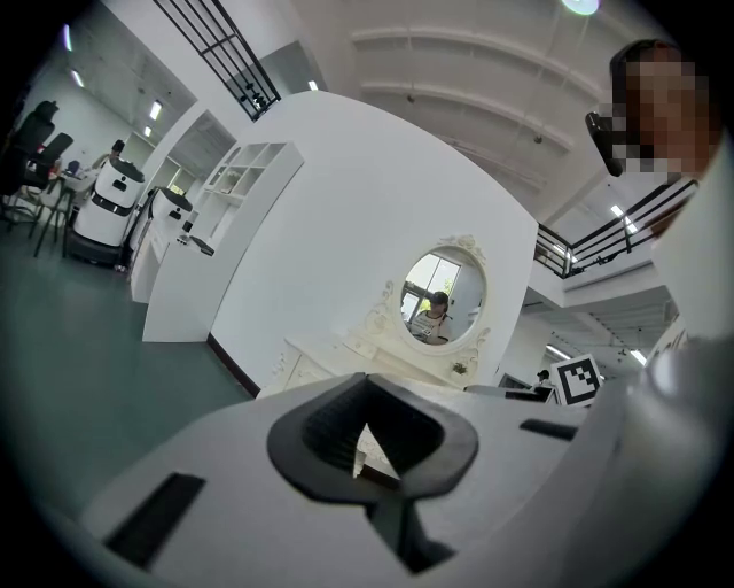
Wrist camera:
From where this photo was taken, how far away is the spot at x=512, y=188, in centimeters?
397.1 cm
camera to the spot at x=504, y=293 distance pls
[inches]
33.3 in
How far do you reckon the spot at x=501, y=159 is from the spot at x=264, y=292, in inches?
253.0 in
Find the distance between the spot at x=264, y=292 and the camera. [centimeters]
115.0 cm
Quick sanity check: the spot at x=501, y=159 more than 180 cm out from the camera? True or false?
True
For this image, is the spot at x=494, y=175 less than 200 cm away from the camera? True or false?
False
